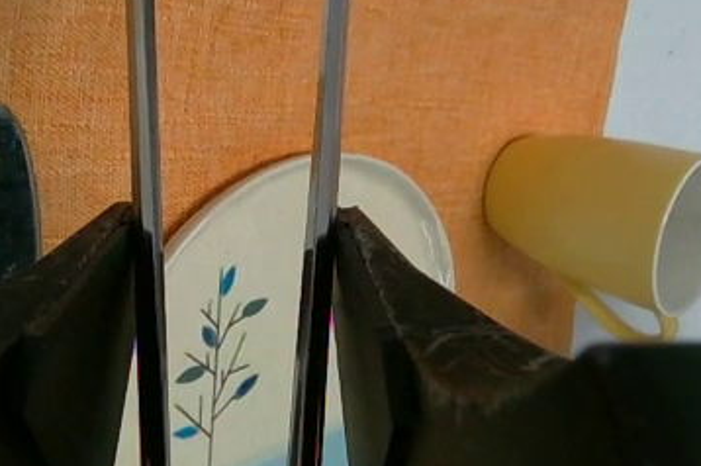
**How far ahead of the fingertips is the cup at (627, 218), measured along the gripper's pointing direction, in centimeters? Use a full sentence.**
The along-axis distance from the fingertips to the cup at (627, 218) works out to 11.6 centimeters.

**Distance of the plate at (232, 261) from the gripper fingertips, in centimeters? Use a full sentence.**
The straight-line distance between the gripper tips and the plate at (232, 261) is 16.8 centimeters.

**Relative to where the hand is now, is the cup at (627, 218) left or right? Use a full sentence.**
The lateral correction needed for the cup at (627, 218) is to the right.

